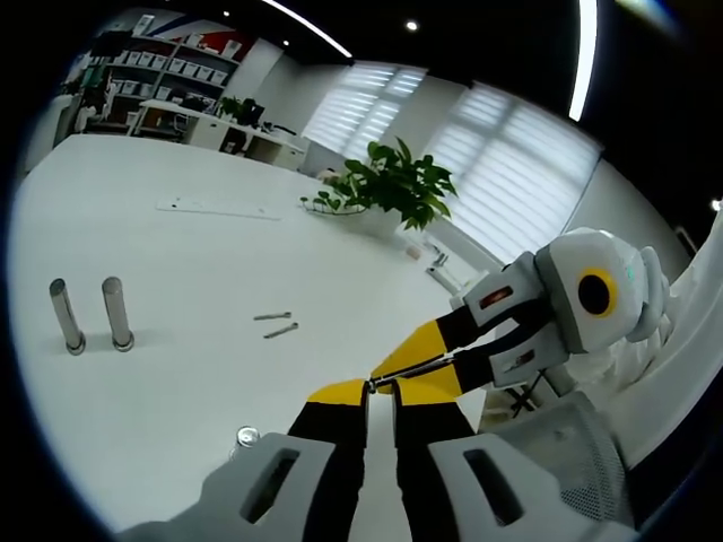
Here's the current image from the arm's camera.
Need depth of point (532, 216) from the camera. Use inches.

75.5 inches

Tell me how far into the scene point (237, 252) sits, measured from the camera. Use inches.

12.8 inches

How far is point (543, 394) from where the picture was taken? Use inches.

51.2 inches

